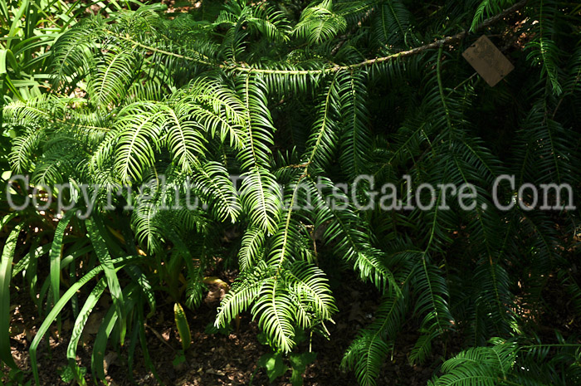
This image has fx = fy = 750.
Operator: Determine whether the strap-like grass leaf seen at (109, 274) is located at a distance greater than 9 ft from the camera.
Robot: no
Operator: In this image, is the plant tag over 2 ft away from the camera?
Robot: yes
Operator: For this image, determine the depth of the point at (551, 183). In feet, please. Number only.
Robot: 4.1
Operator: depth from camera for the point at (62, 68)
In feet, please. Number only.
Robot: 4.0
Operator: From where this photo was taken, how far away is the point at (574, 100) in feet? Number only.
Robot: 4.2
Operator: What's the range from the camera to the point at (579, 220) in feet? Number only.
Robot: 4.2
